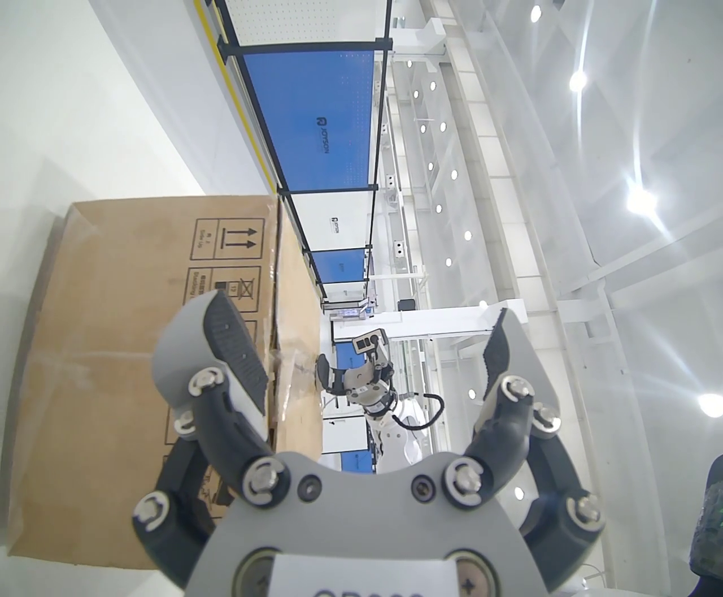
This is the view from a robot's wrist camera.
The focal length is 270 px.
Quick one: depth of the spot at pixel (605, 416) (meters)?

3.681 meters

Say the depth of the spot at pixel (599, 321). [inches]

153.0 inches

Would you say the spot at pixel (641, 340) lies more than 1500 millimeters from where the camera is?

yes

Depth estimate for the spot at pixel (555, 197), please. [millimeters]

4392 millimeters

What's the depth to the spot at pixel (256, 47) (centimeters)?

169.0 centimeters

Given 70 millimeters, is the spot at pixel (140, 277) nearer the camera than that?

no

